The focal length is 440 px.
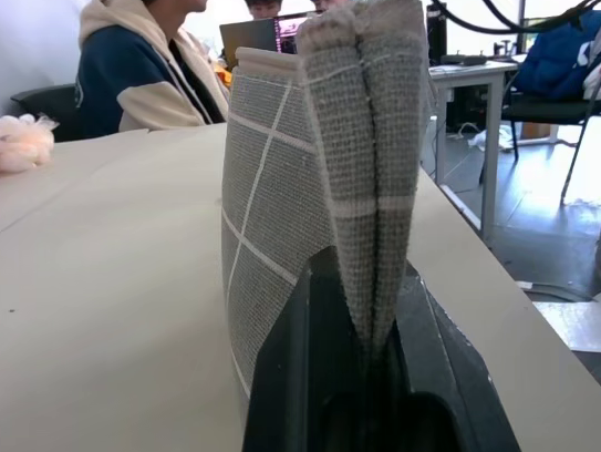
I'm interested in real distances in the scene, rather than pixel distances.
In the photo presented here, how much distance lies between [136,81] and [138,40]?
3.56 inches

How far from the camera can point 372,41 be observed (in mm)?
65

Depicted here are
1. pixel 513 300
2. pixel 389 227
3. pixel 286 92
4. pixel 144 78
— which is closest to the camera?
pixel 389 227

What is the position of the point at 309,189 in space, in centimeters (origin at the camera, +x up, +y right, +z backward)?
(0.9, 0.2, -10.8)

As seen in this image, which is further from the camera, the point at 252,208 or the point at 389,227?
the point at 252,208

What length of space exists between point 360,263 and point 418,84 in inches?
1.09

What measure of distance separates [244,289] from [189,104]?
0.92m

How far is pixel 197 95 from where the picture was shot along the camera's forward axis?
106.5 centimetres

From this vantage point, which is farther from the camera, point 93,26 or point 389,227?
point 93,26

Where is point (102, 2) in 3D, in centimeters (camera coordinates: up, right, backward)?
(49.4, -43.7, -97.7)

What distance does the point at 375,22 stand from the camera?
0.07 m

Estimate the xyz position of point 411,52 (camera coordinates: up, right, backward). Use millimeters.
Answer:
(26, 16, -63)

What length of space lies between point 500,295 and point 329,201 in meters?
0.17

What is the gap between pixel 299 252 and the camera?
10.9 cm

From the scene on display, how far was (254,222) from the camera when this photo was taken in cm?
12.8

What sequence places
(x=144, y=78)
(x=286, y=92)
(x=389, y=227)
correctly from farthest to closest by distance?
(x=144, y=78) > (x=286, y=92) > (x=389, y=227)

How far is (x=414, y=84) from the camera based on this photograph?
0.06 meters

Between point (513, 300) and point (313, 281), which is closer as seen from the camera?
point (313, 281)

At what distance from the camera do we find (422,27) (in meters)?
0.07

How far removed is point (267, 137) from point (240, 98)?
0.03m

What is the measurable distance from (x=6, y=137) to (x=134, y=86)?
39.2 centimetres

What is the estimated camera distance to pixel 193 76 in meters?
1.09

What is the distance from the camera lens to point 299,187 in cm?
11.1
